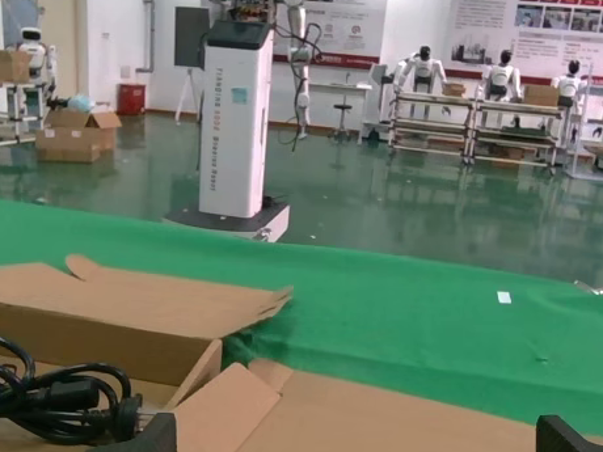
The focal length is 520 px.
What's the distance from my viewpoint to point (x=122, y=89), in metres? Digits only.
7.035
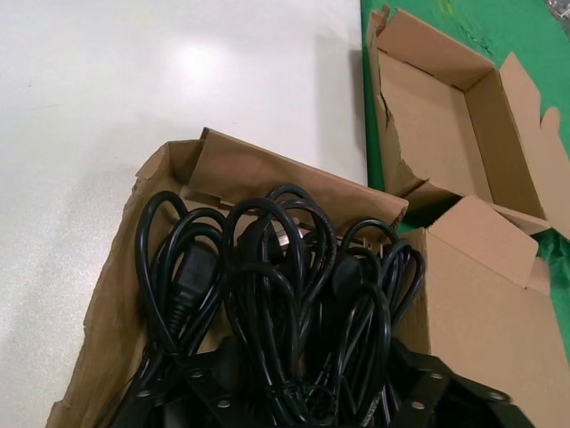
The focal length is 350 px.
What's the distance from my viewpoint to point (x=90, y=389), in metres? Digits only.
0.173
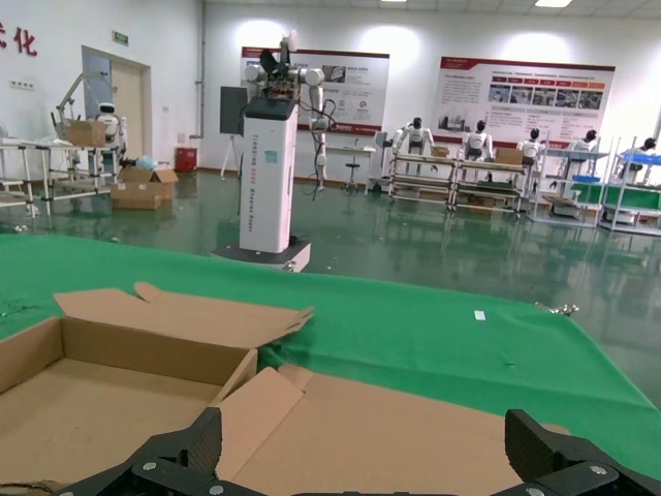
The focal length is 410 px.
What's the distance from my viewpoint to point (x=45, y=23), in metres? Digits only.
4.818
